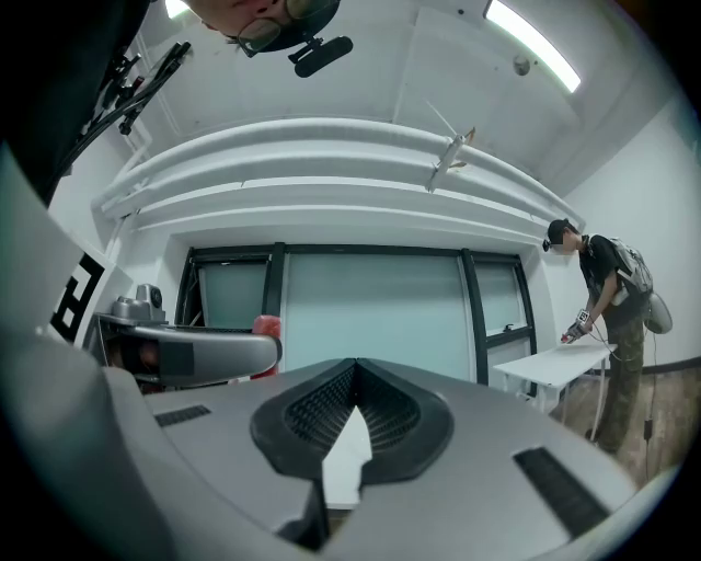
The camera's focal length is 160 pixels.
Q: The point at (x=456, y=279) — depth?
A: 1370 mm.
Q: Please compute the straight-line distance between the point at (x=456, y=279) and the point at (x=222, y=297).
A: 2097 mm.
Q: Let me check the distance from the point at (x=491, y=222) to the point at (x=400, y=270).
A: 960 mm.
Q: Please determine how far apart the point at (x=370, y=139) and the point at (x=236, y=242) are.
A: 1199 mm.
Q: At what distance from the camera does the point at (x=400, y=270) appear?
A: 1342 mm.
Q: Where along the depth axis is the point at (x=236, y=242), counting from the camera?
A: 1158 mm.
